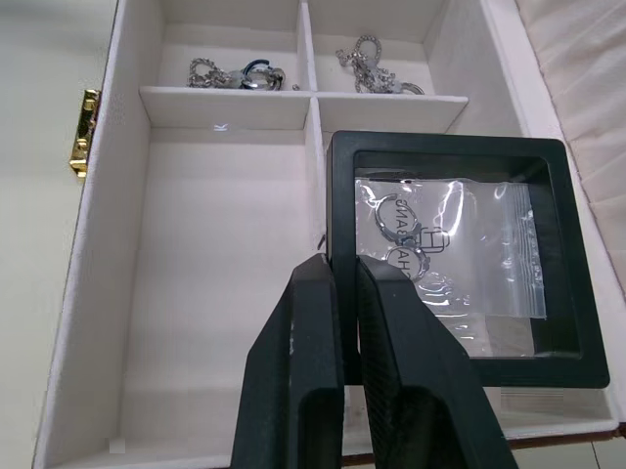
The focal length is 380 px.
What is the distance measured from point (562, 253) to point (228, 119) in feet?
0.484

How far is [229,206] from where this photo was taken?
176 millimetres

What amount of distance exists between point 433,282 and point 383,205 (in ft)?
0.087

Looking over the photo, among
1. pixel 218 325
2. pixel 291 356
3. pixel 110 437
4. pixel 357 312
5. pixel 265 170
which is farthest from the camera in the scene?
pixel 265 170

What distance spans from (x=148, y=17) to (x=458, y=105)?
153 mm

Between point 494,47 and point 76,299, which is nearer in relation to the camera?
point 76,299

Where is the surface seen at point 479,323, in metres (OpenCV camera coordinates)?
(0.047, 0.025, 0.107)

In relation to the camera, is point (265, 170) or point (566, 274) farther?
point (265, 170)

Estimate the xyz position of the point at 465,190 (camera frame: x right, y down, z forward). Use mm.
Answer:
(48, -14, 118)

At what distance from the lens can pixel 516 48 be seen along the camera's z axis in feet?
0.582

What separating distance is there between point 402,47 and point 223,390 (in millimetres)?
205

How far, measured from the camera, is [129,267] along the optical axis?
0.497ft

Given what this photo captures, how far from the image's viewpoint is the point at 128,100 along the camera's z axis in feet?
0.494

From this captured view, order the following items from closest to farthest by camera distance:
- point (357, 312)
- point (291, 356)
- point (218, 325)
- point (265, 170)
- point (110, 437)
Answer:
point (291, 356) → point (357, 312) → point (110, 437) → point (218, 325) → point (265, 170)

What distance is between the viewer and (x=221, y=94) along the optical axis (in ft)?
0.551

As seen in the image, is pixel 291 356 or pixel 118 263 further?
pixel 118 263

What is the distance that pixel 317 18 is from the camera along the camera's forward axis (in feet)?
0.676

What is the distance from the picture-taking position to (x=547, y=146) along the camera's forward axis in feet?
0.369

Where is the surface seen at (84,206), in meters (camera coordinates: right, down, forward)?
(-0.069, -0.009, 0.116)

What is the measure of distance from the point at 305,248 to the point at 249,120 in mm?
68

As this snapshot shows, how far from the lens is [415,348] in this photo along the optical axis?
0.064 metres

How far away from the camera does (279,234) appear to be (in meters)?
0.174

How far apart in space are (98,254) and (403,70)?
18.6 centimetres
